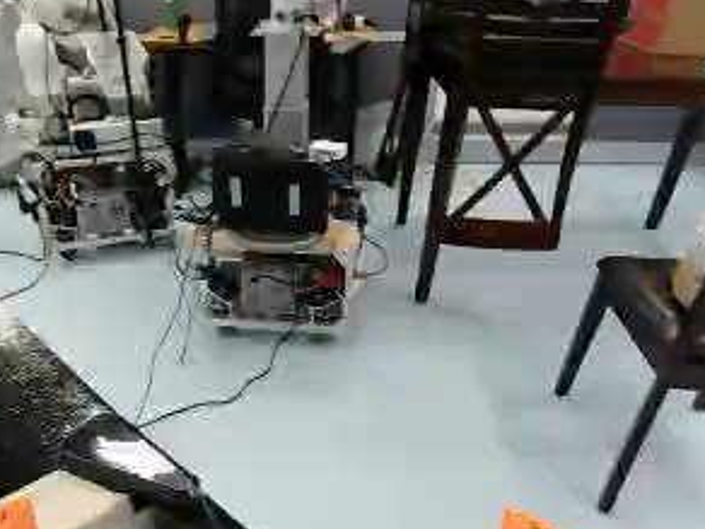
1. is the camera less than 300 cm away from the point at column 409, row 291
yes
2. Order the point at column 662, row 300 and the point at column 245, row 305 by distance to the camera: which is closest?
point at column 662, row 300
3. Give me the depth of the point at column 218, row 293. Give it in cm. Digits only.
184
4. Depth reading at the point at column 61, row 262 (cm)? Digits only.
226
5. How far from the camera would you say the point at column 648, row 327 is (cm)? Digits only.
129
